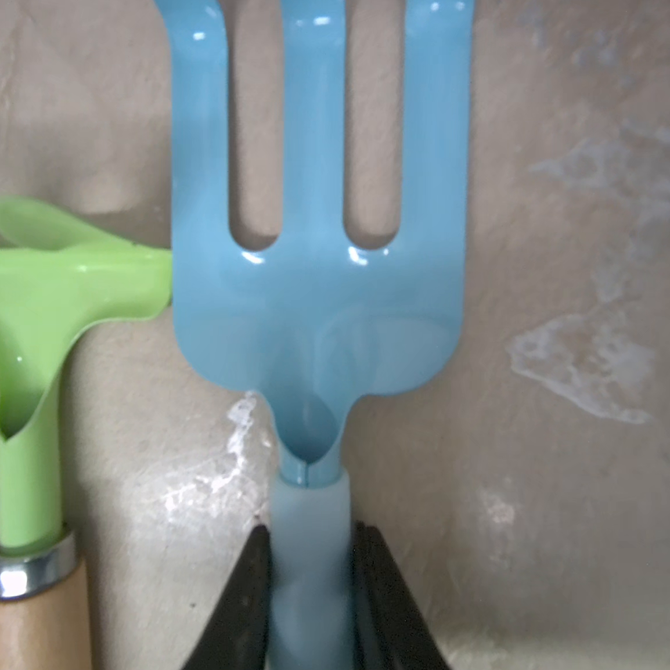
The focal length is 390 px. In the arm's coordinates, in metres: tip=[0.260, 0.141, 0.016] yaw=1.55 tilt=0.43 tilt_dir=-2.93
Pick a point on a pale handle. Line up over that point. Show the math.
Pale handle: pixel (309, 599)
Spot straight below the gripper: (317, 559)
Offset right in the picture ≈ 0.000 m
Offset up in the picture ≈ 0.000 m
Picture right, in the arm's axes = (cos(yaw), sin(yaw)) = (cos(1.55), sin(1.55)) = (0.021, 1.000)
Picture up, in the arm's axes = (-sin(yaw), cos(yaw)) = (-1.000, 0.021)
Move = offset right * picture right + offset up * picture up = 0.000 * (0.021, 1.000) + 0.000 * (-1.000, 0.021) = (0.000, 0.000) m
New position = tip + move = (0.260, 0.141) + (0.000, 0.000) = (0.260, 0.141) m
Length of the move = sqrt(0.000^2 + 0.000^2) = 0.000 m
Lined up before the move (within 0.02 m)? 0.000 < 0.02, so yes
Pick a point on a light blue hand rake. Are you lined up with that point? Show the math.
Light blue hand rake: pixel (318, 305)
Spot straight below the gripper: (317, 559)
Offset right in the picture ≈ 0.001 m
Offset up in the picture ≈ 0.057 m
Picture right, in the arm's axes = (cos(yaw), sin(yaw)) = (cos(1.55), sin(1.55)) = (0.021, 1.000)
Picture up, in the arm's axes = (-sin(yaw), cos(yaw)) = (-1.000, 0.021)
Move = offset right * picture right + offset up * picture up = 0.001 * (0.021, 1.000) + 0.057 * (-1.000, 0.021) = (-0.057, 0.002) m
New position = tip + move = (0.260, 0.141) + (-0.057, 0.002) = (0.203, 0.143) m
Length of the move = sqrt((-0.057)^2 + 0.002^2) = 0.057 m
Lined up (within 0.02 m)? 0.057 >= 0.02, so no
